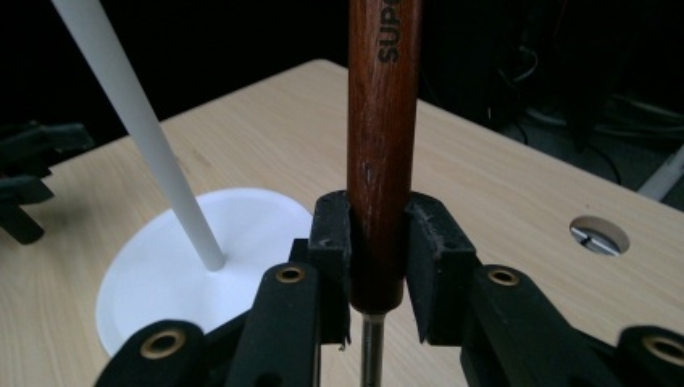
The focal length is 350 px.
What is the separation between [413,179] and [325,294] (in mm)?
341

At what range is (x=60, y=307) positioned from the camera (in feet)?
1.056

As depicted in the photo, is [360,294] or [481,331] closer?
[481,331]

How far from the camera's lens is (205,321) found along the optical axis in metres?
0.288

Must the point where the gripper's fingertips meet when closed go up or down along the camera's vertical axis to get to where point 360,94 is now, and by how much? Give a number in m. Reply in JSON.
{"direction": "up", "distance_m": 0.032}

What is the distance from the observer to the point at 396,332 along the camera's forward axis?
27.9cm

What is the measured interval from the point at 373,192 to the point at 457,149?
0.376 m

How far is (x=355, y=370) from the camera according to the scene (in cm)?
26.1

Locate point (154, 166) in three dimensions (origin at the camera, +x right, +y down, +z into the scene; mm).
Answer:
(-126, -19, 235)

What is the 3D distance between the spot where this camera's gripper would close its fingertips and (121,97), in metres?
0.174

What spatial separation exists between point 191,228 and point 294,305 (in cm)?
25.0

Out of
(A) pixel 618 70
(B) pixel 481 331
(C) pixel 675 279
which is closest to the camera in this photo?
(B) pixel 481 331

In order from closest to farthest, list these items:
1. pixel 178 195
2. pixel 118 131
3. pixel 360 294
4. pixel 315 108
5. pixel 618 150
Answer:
1. pixel 360 294
2. pixel 178 195
3. pixel 315 108
4. pixel 118 131
5. pixel 618 150

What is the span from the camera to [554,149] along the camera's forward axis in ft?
4.844

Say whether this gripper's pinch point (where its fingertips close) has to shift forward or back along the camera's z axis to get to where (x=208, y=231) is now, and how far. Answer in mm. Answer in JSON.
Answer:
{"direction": "forward", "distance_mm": 186}

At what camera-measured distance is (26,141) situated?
1.115 ft

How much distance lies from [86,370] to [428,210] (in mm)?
326

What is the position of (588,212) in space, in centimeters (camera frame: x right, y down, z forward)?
(24.5, 1.7, 34.3)

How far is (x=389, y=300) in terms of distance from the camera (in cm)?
9.2

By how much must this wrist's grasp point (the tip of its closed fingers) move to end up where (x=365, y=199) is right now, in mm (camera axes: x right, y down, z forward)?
(-3, -7, -26)

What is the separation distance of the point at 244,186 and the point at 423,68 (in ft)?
4.089

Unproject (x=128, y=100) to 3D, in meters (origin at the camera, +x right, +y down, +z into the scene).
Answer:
(-0.124, -0.055, 0.203)

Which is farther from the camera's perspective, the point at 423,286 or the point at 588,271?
the point at 588,271

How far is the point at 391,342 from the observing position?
10.79 inches

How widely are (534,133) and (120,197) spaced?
1.639 m

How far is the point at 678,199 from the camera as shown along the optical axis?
1.287 metres

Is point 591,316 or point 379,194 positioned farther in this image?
point 591,316
